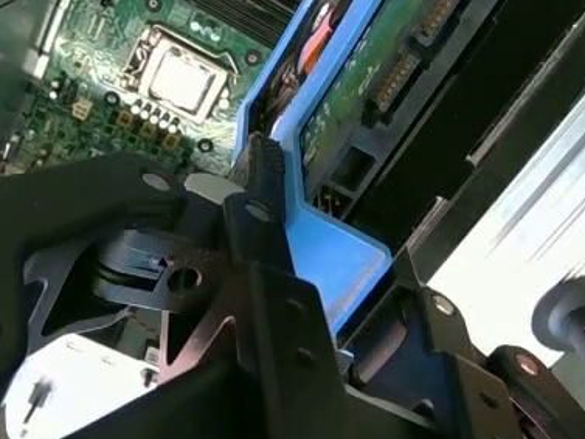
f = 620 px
From the viewpoint of this photo, pixel (x=137, y=78) is 429 mm away.
From the viewpoint of this photo, pixel (x=528, y=306) is 559 mm away.
From the viewpoint of this photo, pixel (x=425, y=382) is 107 mm away.
From the viewpoint of this photo, pixel (x=359, y=338) is 137 mm away.
From the viewpoint of this photo, pixel (x=443, y=321) is 124 mm away.
From the viewpoint of this photo, pixel (x=353, y=117) is 146 mm away.
Pixel (x=353, y=117) and pixel (x=443, y=321) sit about 52 mm from each other.
The camera is separated from pixel (x=216, y=101) by 439 mm.
